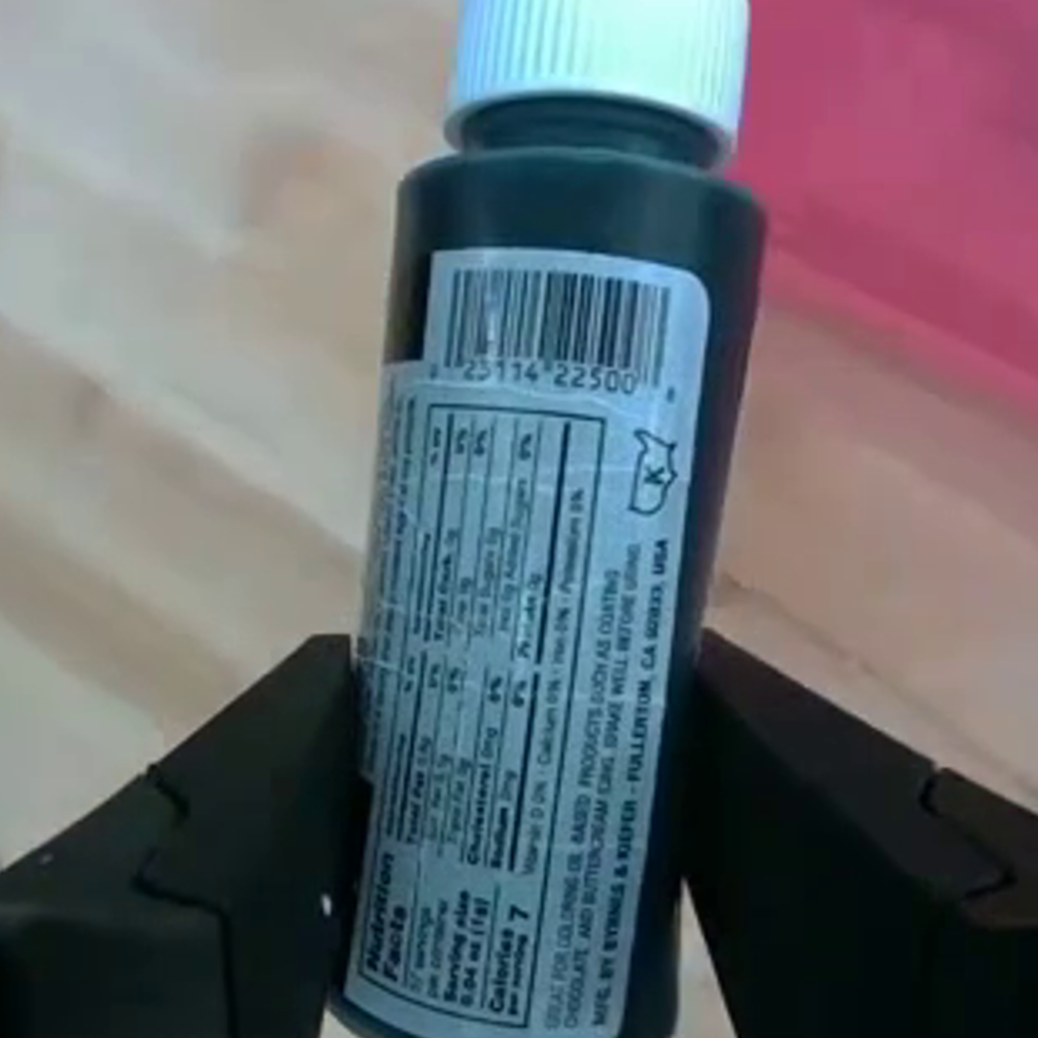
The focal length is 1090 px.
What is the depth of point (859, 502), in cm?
25.7
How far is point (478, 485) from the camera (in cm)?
8.6
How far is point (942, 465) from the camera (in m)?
0.25
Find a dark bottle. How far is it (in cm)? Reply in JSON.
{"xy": [552, 549], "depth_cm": 8.4}
